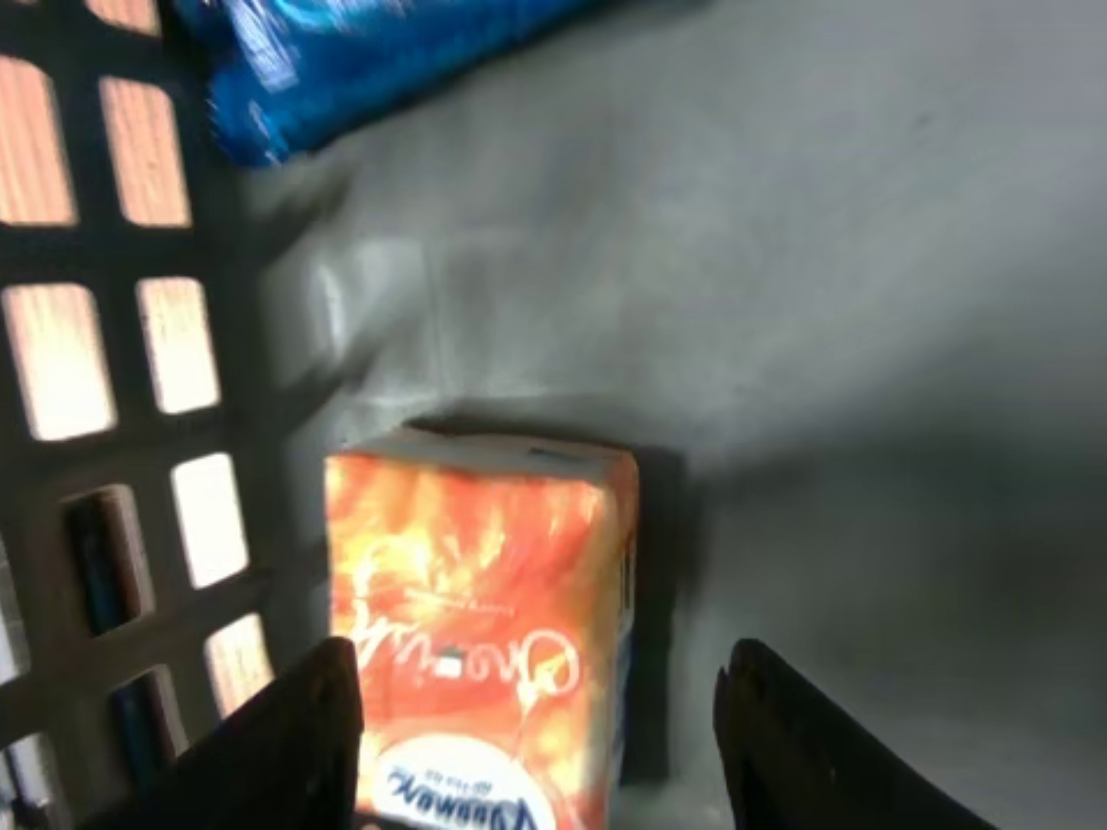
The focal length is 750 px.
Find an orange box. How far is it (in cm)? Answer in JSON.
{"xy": [478, 522], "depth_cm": 12.4}
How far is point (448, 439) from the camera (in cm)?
14.5
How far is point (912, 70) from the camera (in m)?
0.112
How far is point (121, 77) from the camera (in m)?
0.132
